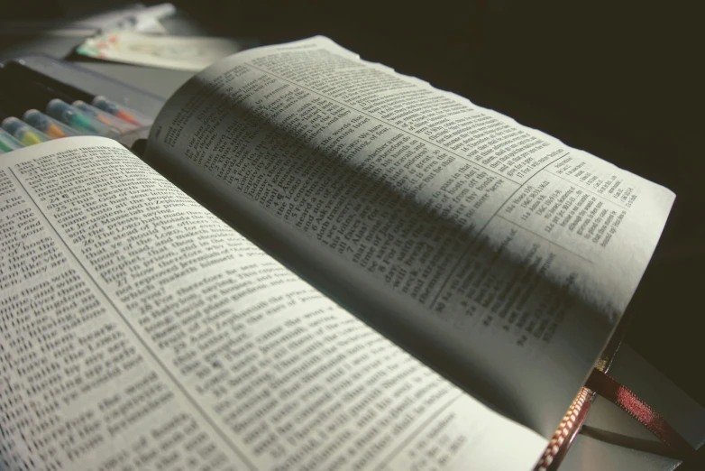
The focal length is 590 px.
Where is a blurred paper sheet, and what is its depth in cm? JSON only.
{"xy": [160, 49], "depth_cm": 40.1}
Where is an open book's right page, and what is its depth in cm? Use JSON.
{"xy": [421, 214], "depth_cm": 21.1}
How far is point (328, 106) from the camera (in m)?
0.25
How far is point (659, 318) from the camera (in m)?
0.25
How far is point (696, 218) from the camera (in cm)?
28.9
